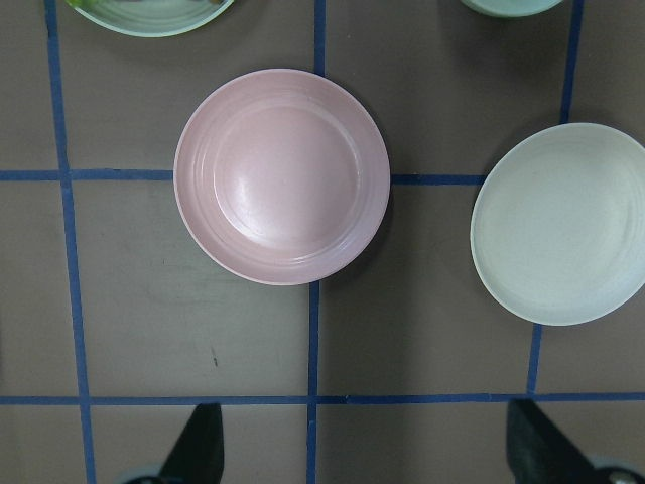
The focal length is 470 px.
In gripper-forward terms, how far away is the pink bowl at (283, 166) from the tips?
30.6 cm.
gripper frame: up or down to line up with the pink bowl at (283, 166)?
Up.
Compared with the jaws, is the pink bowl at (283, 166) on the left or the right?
Left.
